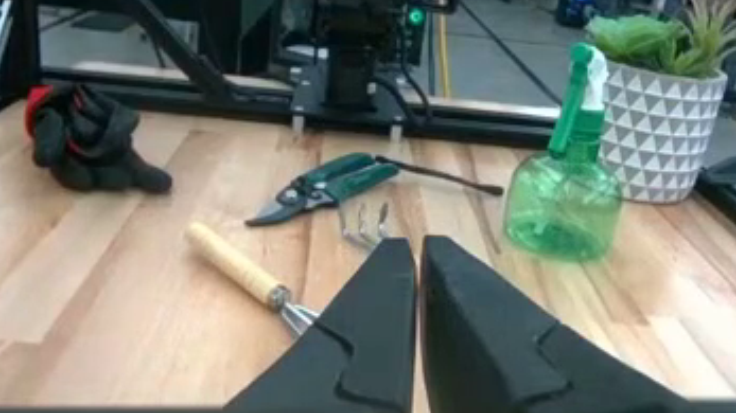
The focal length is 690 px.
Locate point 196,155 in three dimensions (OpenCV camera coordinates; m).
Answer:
(-0.163, -0.049, 0.646)

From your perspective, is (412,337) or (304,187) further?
(304,187)

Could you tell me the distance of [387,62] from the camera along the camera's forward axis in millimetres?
767

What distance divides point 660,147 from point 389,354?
0.635 metres

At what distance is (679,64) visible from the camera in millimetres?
628

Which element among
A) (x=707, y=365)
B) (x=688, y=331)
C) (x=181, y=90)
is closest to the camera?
(x=707, y=365)

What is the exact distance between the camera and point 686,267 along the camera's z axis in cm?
55.2

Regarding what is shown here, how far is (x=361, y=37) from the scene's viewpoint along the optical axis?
0.721 metres

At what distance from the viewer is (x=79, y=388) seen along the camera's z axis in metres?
0.349

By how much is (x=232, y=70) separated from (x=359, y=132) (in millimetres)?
592

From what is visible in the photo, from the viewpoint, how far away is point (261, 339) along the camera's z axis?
40.2 centimetres

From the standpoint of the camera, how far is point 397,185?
2.087ft

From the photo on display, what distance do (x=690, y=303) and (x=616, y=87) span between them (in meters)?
0.228

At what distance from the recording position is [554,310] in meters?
0.469

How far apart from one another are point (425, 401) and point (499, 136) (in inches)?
18.62

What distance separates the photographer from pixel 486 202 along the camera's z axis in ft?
2.047

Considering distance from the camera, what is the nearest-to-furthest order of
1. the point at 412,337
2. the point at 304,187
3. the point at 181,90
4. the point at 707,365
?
1. the point at 412,337
2. the point at 707,365
3. the point at 304,187
4. the point at 181,90

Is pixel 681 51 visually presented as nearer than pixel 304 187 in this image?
No

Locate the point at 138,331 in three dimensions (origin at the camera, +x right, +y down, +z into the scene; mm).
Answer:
(-131, 71, 397)

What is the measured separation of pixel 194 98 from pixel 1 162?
22.4 cm

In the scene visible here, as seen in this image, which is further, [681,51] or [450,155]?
[450,155]

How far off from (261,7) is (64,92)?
0.776 meters

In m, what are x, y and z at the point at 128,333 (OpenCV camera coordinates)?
(-0.136, 0.072, 0.394)
